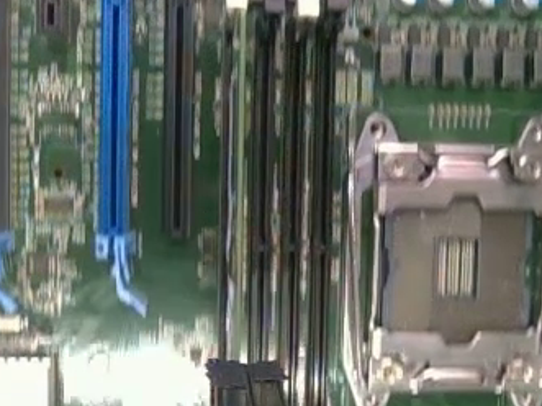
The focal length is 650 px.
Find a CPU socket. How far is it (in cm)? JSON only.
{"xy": [459, 226], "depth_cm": 21.9}
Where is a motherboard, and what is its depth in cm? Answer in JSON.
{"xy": [325, 92], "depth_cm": 21.6}
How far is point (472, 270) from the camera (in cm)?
22.0
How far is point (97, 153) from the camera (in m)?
0.216
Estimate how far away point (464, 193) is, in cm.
21.4
